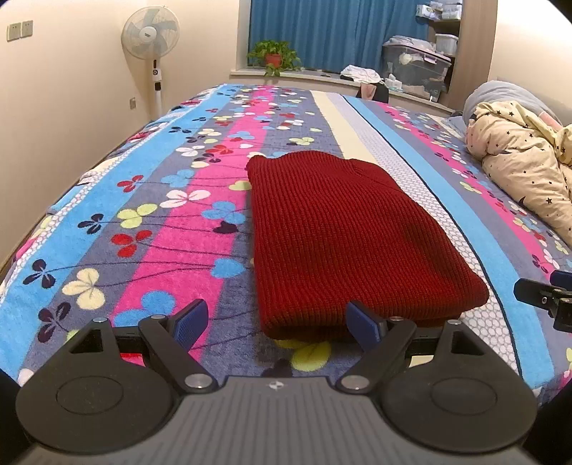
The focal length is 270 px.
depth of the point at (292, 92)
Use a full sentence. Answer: The point at (292, 92) lies at roughly 1350 millimeters from the camera.
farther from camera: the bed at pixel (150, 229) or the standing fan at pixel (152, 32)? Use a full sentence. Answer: Depth comparison of the bed at pixel (150, 229) and the standing fan at pixel (152, 32): the farther is the standing fan.
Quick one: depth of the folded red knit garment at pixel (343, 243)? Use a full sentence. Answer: In this image, the depth of the folded red knit garment at pixel (343, 243) is roughly 258 millimeters.
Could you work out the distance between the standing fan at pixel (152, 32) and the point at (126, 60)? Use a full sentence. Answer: The distance from the standing fan at pixel (152, 32) to the point at (126, 60) is 327 millimeters.
